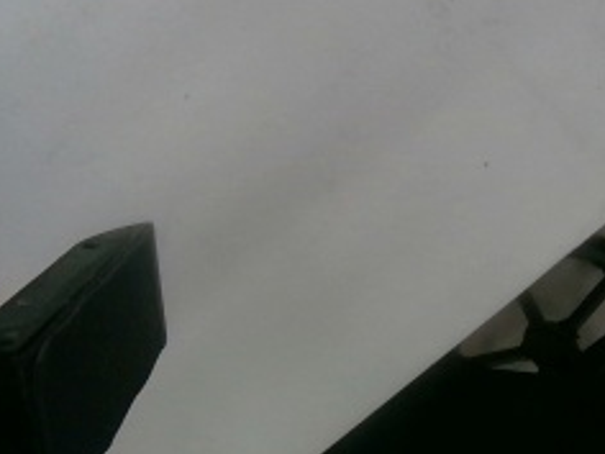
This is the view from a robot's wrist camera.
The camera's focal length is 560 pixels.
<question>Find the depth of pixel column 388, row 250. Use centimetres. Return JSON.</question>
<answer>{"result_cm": 23.1}</answer>
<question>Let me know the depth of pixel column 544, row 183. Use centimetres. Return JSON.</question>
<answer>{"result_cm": 22.8}</answer>
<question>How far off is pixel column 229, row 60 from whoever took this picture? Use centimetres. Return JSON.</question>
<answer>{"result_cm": 21.7}</answer>
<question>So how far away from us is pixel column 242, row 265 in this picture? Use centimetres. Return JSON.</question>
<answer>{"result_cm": 23.0}</answer>
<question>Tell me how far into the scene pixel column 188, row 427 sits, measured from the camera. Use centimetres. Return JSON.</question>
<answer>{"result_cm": 24.1}</answer>
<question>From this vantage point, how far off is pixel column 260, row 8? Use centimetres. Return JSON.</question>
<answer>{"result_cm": 21.4}</answer>
